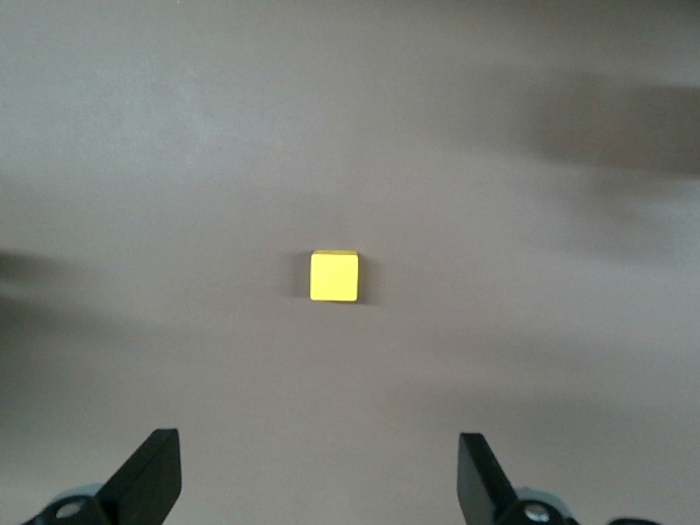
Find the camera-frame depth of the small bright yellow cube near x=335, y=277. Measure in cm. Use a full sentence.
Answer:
The camera is 49.6 cm from the small bright yellow cube near x=335, y=277.
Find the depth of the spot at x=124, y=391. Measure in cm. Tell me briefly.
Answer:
The camera is 57.3 cm from the spot at x=124, y=391.
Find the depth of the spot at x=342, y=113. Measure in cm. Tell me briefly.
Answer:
The camera is 52.3 cm from the spot at x=342, y=113.
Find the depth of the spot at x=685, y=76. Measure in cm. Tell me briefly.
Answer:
The camera is 50.3 cm from the spot at x=685, y=76.
